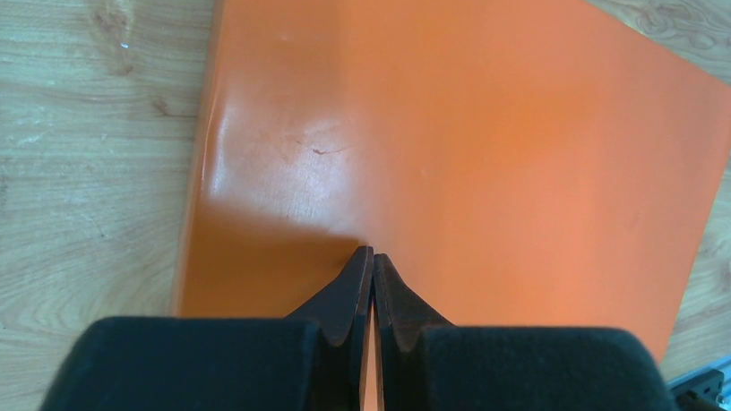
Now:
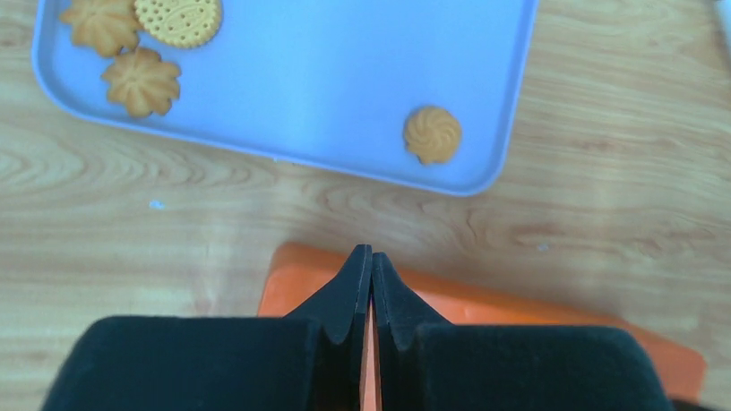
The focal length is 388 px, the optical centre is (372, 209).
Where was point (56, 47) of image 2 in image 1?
out of view
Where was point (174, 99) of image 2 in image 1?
out of view
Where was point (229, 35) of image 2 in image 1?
out of view
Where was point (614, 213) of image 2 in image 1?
out of view
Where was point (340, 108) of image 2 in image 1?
out of view
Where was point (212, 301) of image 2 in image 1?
[128, 15]
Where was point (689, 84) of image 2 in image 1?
out of view
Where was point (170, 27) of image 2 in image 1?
out of view
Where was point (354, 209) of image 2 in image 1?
out of view
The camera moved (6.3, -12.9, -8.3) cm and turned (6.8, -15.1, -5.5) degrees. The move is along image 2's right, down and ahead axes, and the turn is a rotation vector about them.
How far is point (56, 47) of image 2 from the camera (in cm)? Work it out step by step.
Same point in image 1: out of view, so can't triangulate
Depth by eye ≈ 23.2 cm
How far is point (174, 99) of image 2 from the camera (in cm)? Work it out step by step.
Same point in image 1: out of view, so can't triangulate
Depth by eye ≈ 24.9 cm
